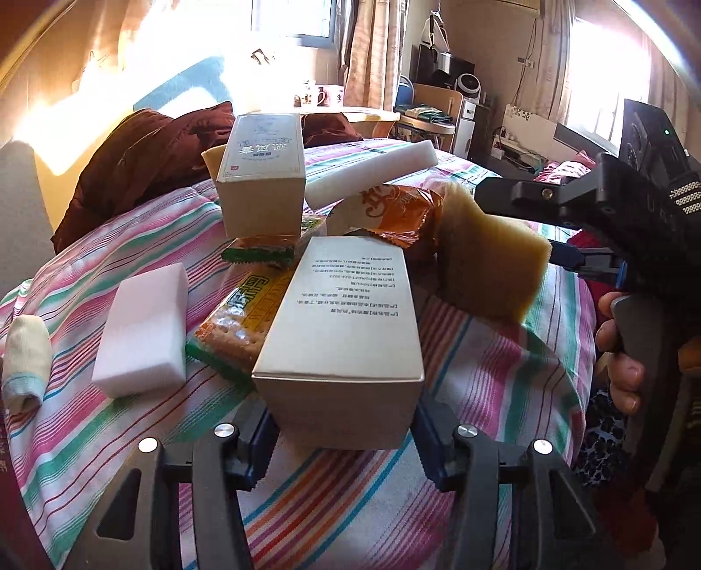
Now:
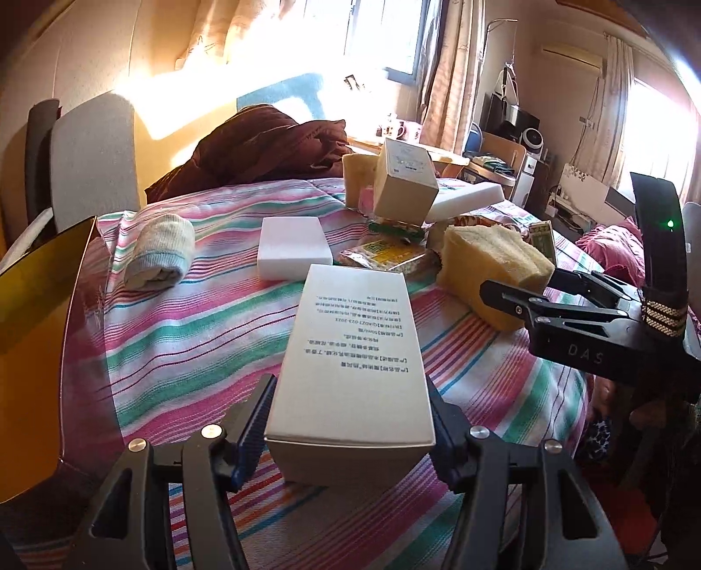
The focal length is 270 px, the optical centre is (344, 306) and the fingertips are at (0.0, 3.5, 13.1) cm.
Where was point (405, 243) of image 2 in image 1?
[277, 269]
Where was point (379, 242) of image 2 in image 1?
[250, 277]
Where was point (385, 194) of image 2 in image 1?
[224, 206]
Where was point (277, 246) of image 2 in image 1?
[122, 336]
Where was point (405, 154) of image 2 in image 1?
[263, 133]
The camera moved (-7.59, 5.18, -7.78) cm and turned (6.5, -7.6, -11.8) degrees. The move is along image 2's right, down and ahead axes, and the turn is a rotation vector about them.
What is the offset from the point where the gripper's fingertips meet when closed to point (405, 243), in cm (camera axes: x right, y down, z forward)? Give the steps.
In image 1: (277, 269)
Lens distortion: small
With the camera's turn undone = (277, 269) rotated by (-6.5, 7.6, 11.8) degrees = (320, 291)
Shift in x = 320 - 405 = -85 px
Pixels from centre = 320 - 344 = -24 px
Depth = (focal length · move right - pixels from centre · move ahead) / shift = (270 · (-7.59) - (-24) · (-7.78)) / (-85) = (-2049.3 - 186.72) / (-85) = -2236.02 / (-85) = 26.3 cm
Right of the camera ≈ 6.2 cm
Down from the camera ≈ -6.4 cm
Offset = (right, down, depth) - fingertips = (6.2, -6.4, 26.3) - (0.0, 3.5, 13.1) = (6.2, -9.9, 13.2) cm
Between the fingers? no
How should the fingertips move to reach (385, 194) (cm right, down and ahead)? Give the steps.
In image 1: (224, 206)
Lens distortion: too large to triangulate
Depth by eye ≈ 23.3 cm
Right of the camera ≈ 3.8 cm
Down from the camera ≈ -10.4 cm
Offset = (right, down, depth) - fingertips = (3.8, -10.4, 23.3) - (0.0, 3.5, 13.1) = (3.8, -13.9, 10.2) cm
Between the fingers? no
